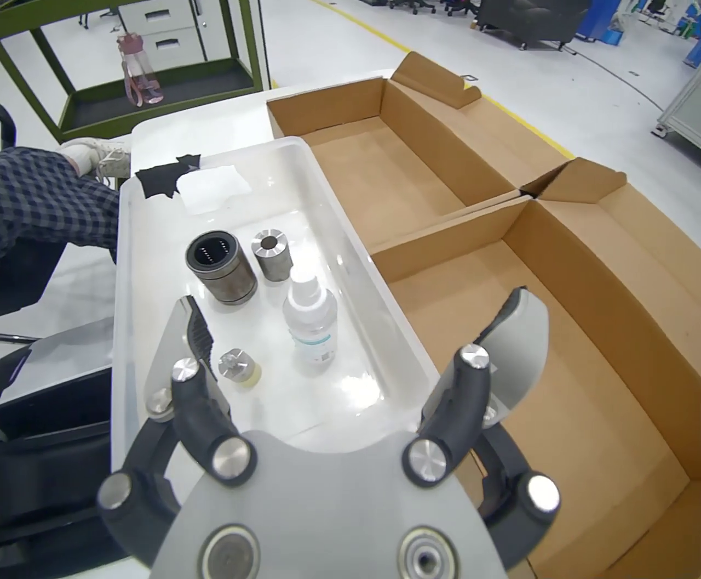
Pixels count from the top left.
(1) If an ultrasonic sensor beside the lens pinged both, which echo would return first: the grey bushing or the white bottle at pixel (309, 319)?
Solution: The white bottle
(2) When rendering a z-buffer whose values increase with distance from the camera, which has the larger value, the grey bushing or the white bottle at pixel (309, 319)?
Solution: The grey bushing
